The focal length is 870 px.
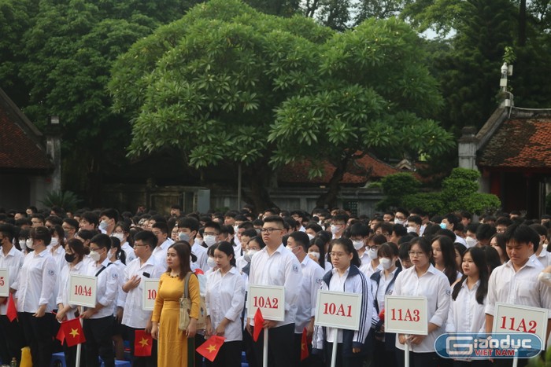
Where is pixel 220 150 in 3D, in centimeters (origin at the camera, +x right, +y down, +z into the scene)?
(-155, -94, 2455)

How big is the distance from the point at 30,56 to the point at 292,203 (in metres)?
11.0

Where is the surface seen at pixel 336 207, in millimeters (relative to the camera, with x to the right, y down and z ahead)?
(2110, 817, 29969)

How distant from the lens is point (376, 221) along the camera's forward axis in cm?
1430

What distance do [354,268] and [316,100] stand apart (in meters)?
15.1

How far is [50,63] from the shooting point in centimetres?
3117

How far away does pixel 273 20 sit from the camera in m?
27.1

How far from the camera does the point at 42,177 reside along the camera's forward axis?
30.8 meters

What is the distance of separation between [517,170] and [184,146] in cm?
1114

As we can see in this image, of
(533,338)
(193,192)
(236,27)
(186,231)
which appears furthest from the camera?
(193,192)

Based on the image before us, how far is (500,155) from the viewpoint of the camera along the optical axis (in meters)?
29.0

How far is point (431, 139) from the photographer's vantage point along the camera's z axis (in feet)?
80.1

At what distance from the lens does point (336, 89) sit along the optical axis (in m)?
24.1

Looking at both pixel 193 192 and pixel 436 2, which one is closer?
pixel 193 192

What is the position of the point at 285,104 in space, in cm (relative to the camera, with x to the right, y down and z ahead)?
(27, -215, 2364)

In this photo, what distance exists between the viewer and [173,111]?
24078mm

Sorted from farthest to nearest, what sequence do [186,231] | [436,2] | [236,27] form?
[436,2], [236,27], [186,231]

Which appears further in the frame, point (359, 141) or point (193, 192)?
point (193, 192)

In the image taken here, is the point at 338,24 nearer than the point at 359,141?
No

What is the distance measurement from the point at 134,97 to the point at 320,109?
6.34 m

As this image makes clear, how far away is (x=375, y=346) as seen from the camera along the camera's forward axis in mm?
9211

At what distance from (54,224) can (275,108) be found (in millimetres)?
12423

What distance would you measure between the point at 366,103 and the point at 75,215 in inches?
356
